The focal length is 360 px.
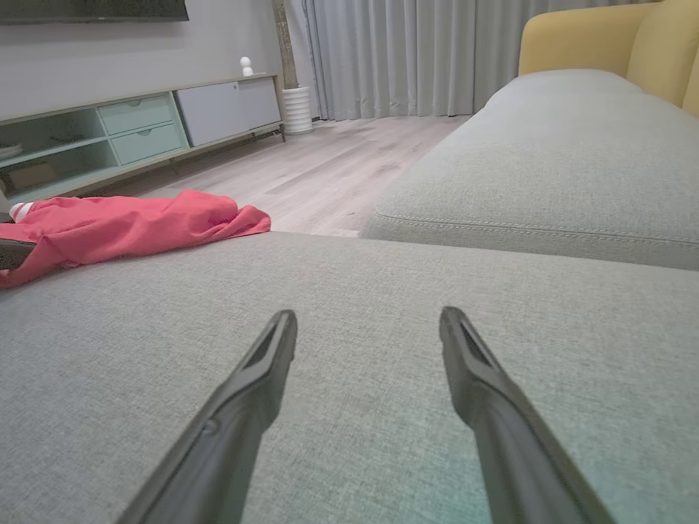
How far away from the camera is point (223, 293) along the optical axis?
0.808 feet

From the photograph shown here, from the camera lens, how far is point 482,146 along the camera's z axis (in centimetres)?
61.8

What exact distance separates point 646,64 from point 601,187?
1.738 meters

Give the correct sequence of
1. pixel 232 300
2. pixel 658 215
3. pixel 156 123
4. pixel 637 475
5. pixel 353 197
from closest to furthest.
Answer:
pixel 637 475
pixel 232 300
pixel 658 215
pixel 353 197
pixel 156 123

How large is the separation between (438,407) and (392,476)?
1.37 inches

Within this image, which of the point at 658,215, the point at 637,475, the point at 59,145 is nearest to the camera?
the point at 637,475

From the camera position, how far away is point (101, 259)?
0.330 metres

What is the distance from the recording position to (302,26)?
3.683m

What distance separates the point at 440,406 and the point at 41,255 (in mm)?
350

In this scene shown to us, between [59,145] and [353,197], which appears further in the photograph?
[59,145]

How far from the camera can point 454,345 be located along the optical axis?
92 mm

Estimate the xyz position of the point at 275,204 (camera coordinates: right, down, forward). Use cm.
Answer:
(-33.6, -25.8, 168.3)

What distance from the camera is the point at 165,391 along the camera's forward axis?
0.169 meters

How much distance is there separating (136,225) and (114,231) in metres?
0.020

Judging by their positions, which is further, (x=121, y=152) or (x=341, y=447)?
(x=121, y=152)

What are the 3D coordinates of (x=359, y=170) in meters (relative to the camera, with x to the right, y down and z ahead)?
(0.057, -0.508, 2.058)

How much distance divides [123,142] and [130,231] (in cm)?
203.2

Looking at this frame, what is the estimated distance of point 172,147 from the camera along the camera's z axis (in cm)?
224.8

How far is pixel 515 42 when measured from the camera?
119.89 inches

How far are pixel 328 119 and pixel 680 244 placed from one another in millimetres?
4105

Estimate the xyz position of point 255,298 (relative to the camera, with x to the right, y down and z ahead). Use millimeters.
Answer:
(-61, 24, 235)

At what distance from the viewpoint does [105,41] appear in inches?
83.76
